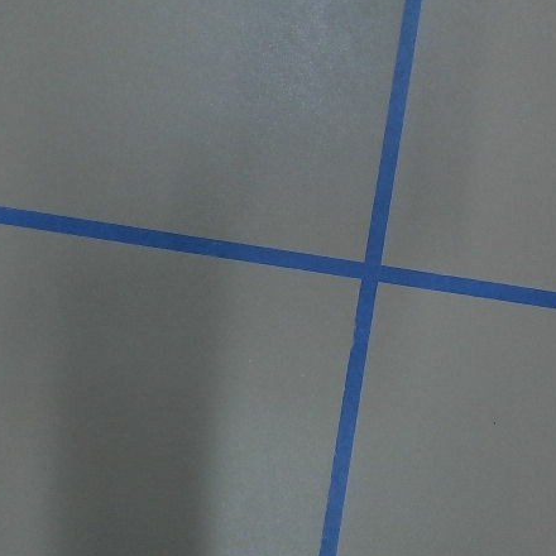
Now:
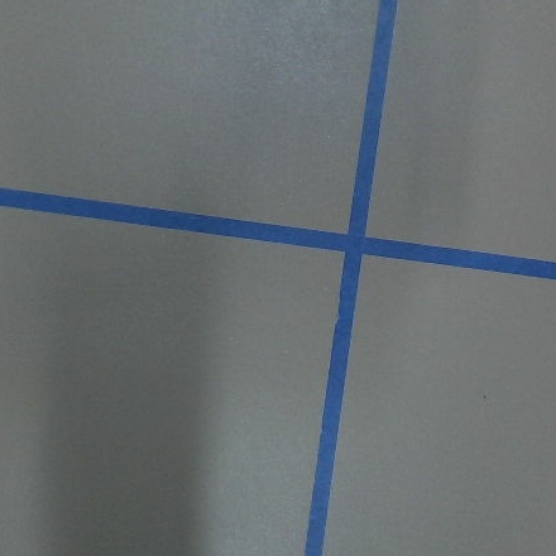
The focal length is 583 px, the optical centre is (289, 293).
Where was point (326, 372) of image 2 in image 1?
[341, 395]
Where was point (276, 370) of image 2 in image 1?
[292, 393]
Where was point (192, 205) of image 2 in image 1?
[215, 231]
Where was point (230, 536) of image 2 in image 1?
[244, 554]
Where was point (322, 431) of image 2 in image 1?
[336, 453]
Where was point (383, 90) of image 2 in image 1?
[401, 124]
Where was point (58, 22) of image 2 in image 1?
[90, 53]
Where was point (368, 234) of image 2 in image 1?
[384, 263]
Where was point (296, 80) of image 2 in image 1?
[317, 113]
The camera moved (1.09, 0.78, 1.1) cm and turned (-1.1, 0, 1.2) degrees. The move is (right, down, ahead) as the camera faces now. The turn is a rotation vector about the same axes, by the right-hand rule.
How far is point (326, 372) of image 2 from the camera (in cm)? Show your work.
Match in image 1: (341, 395)
Lens distortion: small
With the camera's turn undone = (341, 395) rotated by (1.1, 0, -1.2) degrees = (343, 382)
Parallax in x = 343 − 326 = 17 px
Pixels from centre = 343 − 289 = 54 px
Depth = (focal length × move right − pixels from centre × move ahead) ÷ parallax = (583 × 1.09 − 54 × 1.1) ÷ 17 = (635.47 − 59.4) ÷ 17 = 576.07 ÷ 17 = 33.9 cm
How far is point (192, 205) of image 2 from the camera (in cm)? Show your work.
Match in image 1: (215, 231)
Lens distortion: small
With the camera's turn undone = (215, 231) rotated by (1.1, 0, -1.2) degrees = (213, 221)
Parallax in x = 213 − 192 = 21 px
Pixels from centre = 213 − 289 = -76 px
Depth = (focal length × move right − pixels from centre × move ahead) ÷ parallax = (583 × 1.09 − (-76) × 1.1) ÷ 21 = (635.47 − (-83.6)) ÷ 21 = 719.07 ÷ 21 = 34.2 cm
